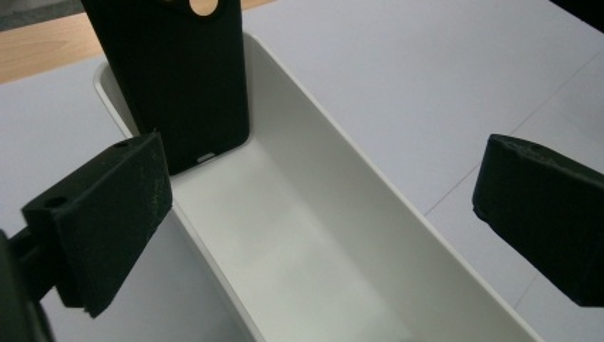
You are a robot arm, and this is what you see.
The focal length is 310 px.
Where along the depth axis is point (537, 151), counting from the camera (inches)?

approx. 2.9 inches

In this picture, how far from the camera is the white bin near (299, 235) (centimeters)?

approx. 23.1 centimeters

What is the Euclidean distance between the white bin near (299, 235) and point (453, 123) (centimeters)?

approx. 20.9 centimeters

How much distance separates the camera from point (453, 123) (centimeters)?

approx. 32.2 centimeters

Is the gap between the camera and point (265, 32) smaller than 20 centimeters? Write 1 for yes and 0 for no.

0

